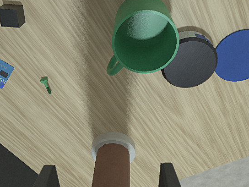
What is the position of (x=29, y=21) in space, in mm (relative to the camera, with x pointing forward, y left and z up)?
(362, 141, 106)

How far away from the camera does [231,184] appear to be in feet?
5.802

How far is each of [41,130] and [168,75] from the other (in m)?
0.277

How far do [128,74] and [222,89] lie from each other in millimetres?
168

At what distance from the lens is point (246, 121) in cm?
46.3

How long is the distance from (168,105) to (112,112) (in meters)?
0.104

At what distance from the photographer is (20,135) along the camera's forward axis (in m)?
0.494

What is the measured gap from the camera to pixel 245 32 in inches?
14.15

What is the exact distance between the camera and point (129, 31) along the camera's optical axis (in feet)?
1.188

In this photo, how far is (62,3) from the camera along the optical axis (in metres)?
0.346

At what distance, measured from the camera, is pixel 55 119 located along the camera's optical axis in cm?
46.7

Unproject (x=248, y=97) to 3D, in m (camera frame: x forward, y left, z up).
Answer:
(0.430, -0.223, -0.006)

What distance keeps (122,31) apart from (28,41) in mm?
148

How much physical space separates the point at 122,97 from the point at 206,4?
20.2cm

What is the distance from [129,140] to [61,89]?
166 mm

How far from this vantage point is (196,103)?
1.444 ft

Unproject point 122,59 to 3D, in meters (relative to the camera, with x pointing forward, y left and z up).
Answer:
(0.313, 0.003, 0.044)

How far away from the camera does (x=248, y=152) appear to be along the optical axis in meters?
0.510
